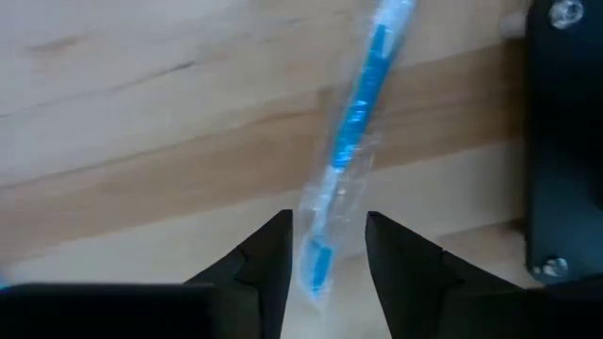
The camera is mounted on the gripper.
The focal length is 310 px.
(1) What is the full left/right, up/down, forward/back move of the jaws toward the toothbrush located at 344,147 (cm)?
Solution: right 0.9 / up 1.7 / forward 3.9
